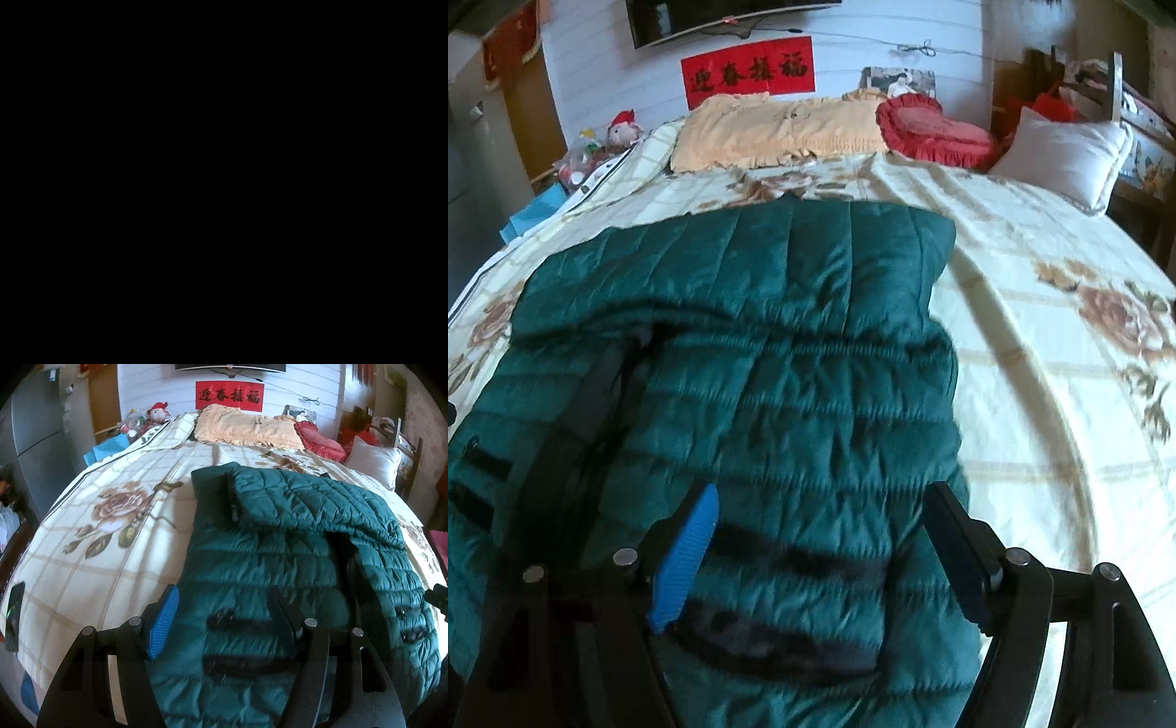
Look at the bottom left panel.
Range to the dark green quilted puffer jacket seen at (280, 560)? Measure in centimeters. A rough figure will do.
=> Around 20cm.
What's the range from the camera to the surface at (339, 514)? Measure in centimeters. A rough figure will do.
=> The depth is 19cm.
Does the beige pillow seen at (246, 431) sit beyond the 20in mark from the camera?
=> Yes.
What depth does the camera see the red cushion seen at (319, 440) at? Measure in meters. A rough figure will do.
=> Depth: 0.79m.
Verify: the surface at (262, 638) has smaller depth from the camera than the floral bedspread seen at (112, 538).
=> Yes.
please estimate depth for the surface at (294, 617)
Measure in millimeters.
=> Depth: 78mm.
